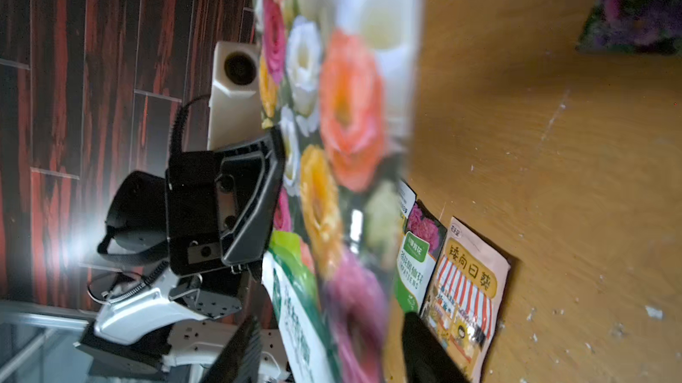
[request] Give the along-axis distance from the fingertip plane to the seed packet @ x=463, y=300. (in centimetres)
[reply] 15.2
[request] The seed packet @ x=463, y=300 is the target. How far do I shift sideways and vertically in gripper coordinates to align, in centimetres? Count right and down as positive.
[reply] (14.6, 16.8)
